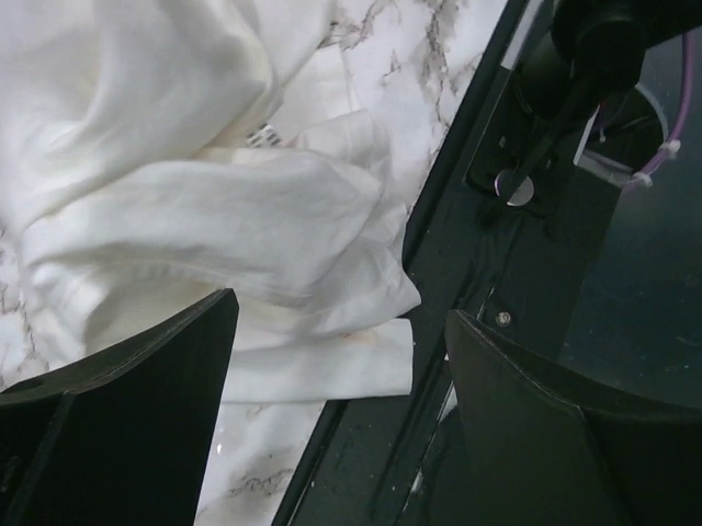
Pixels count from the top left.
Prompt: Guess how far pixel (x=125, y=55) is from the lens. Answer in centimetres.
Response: 14.8 cm

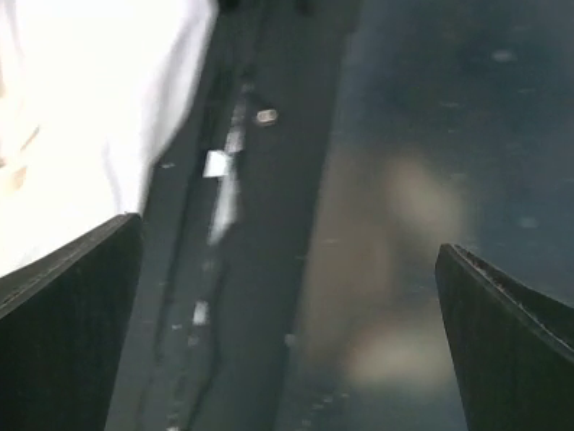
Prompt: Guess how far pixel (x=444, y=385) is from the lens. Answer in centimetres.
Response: 40.2 cm

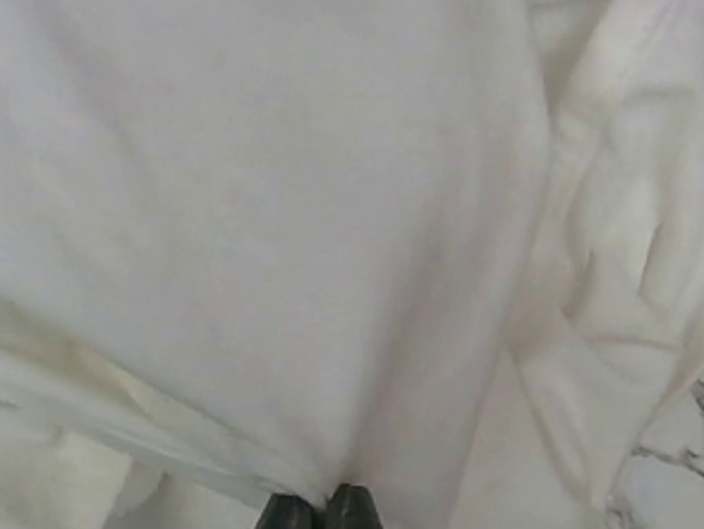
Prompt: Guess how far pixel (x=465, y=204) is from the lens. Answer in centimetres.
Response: 18.5 cm

